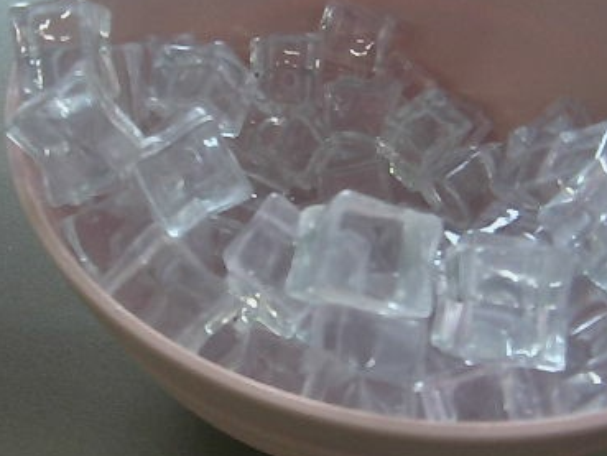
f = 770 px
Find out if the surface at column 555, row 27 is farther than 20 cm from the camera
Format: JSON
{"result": true}
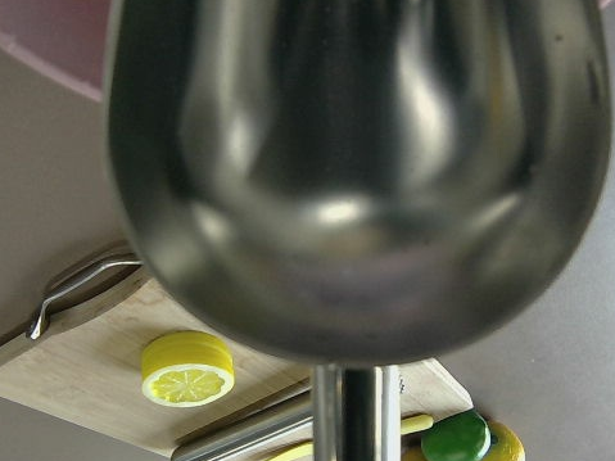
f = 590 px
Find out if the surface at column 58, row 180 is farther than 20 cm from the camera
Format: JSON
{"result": true}
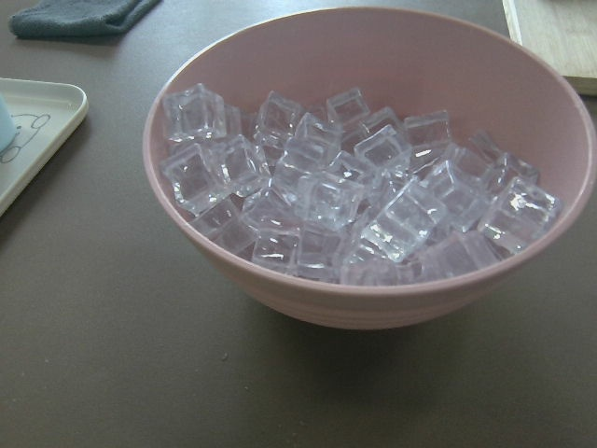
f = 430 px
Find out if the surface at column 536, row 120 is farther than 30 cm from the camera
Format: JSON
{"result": false}
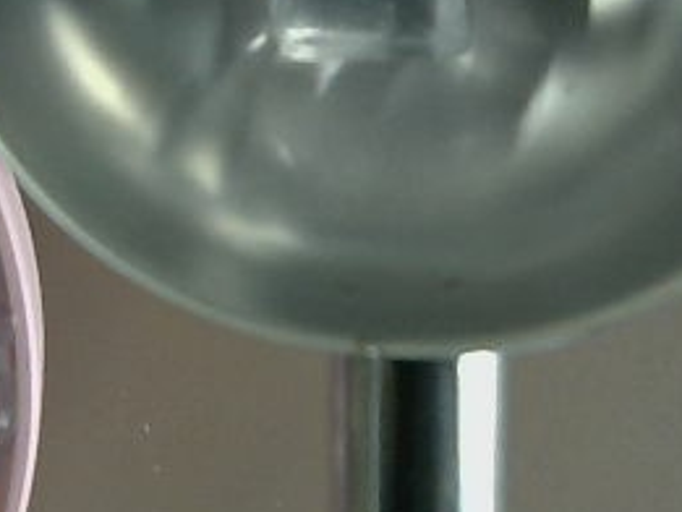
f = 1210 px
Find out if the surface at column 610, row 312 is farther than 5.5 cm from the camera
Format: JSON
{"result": true}
